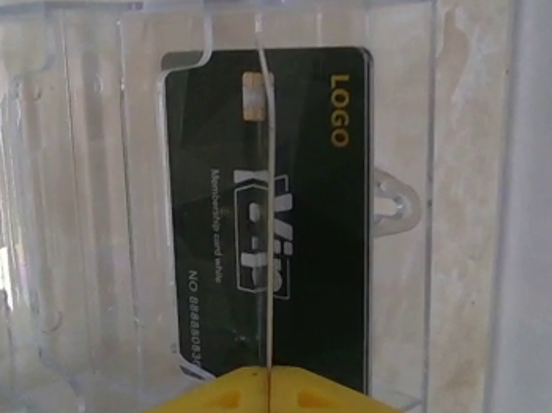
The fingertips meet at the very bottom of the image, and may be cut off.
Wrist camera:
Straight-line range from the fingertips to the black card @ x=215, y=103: 7 cm.
